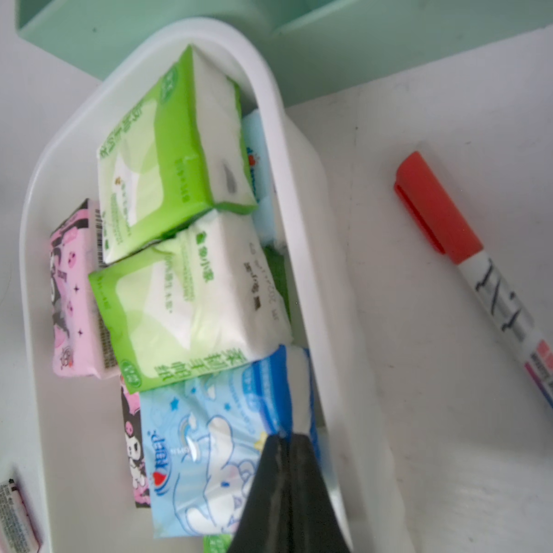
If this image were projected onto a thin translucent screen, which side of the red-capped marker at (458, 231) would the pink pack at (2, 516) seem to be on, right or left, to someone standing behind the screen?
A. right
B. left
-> A
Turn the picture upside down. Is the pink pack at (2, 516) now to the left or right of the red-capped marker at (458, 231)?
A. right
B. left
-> A
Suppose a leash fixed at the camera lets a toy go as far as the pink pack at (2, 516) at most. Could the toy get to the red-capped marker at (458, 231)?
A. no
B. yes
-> B
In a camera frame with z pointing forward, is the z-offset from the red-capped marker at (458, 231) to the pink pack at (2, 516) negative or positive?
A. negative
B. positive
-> B
